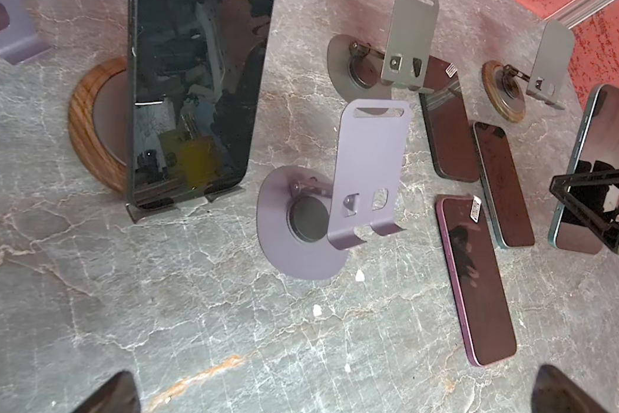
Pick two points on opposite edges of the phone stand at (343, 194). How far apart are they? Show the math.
True size: about 12.2 cm
Endpoints: (269, 260), (406, 140)
Size in the image = sqrt((406 - 269)^2 + (260 - 140)^2) = 182 px
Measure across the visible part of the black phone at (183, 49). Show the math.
True size: about 7.0 cm
Endpoints: (129, 49), (265, 51)
Size in the image = sqrt((265 - 129)^2 + (51 - 49)^2) = 136 px
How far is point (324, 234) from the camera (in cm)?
30.2
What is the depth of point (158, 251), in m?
0.24
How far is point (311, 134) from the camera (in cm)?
34.0
